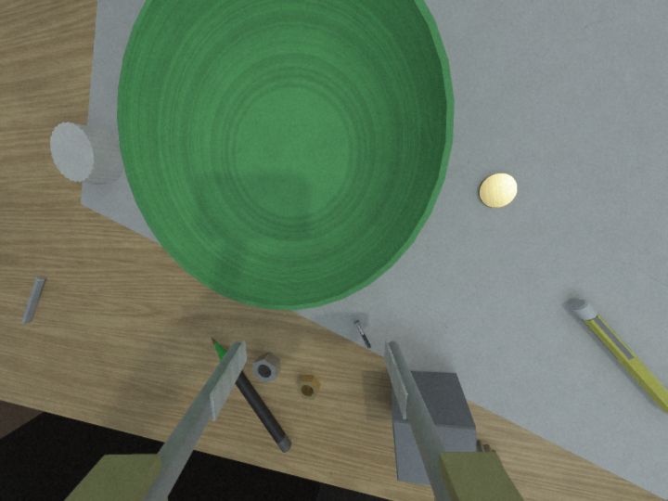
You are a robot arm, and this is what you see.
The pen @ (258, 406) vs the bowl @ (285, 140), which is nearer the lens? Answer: bowl
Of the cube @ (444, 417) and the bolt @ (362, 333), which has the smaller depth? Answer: cube
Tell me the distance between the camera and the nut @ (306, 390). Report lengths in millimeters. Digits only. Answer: 206
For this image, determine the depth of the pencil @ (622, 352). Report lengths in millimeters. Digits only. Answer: 143
